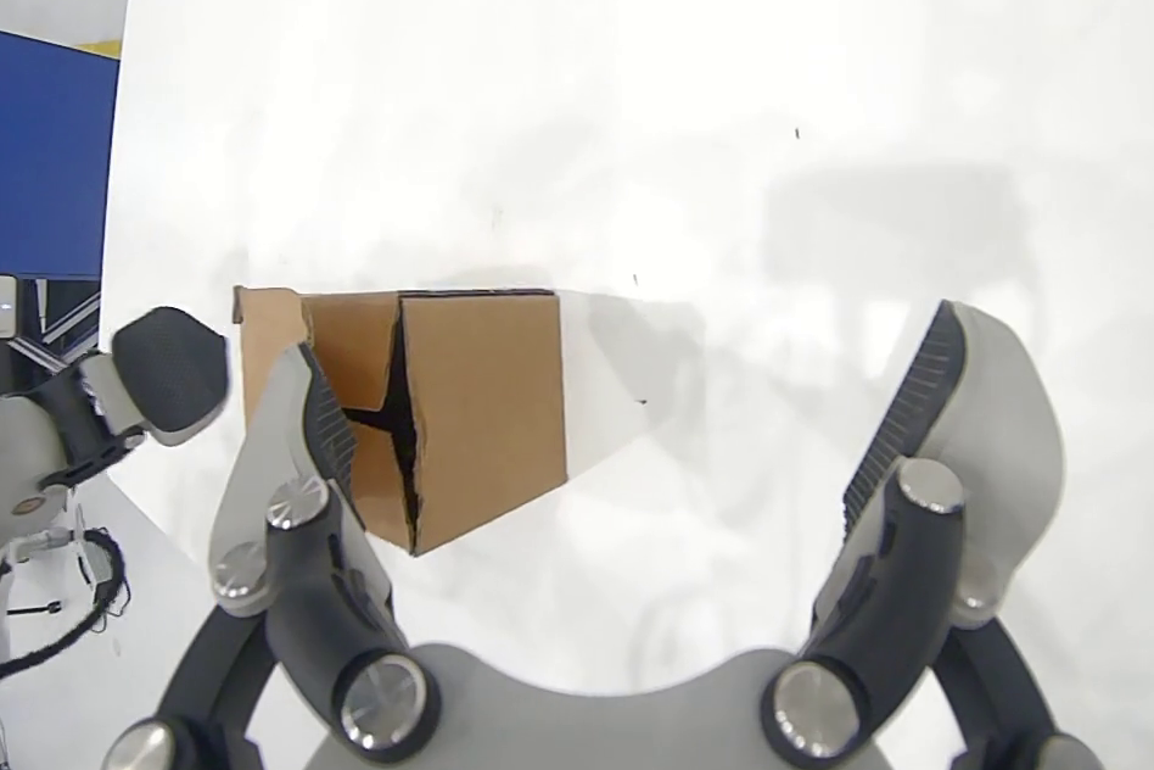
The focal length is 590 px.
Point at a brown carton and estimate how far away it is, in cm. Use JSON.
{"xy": [447, 389], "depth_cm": 18.7}
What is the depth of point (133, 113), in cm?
47.3
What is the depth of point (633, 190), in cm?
22.6
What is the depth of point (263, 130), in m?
0.364
